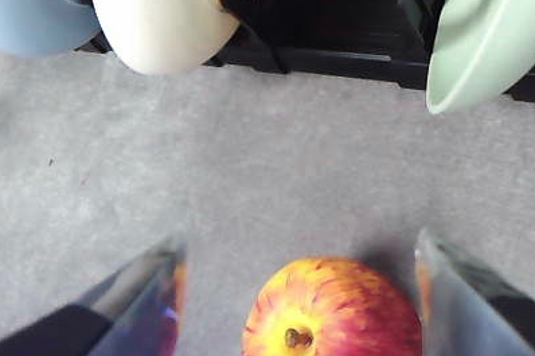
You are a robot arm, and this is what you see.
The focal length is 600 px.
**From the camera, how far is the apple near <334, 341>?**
231 millimetres

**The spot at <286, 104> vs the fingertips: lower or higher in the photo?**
higher

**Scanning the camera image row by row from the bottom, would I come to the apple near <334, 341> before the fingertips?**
yes

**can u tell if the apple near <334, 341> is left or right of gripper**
right

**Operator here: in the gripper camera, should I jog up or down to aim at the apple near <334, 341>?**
down

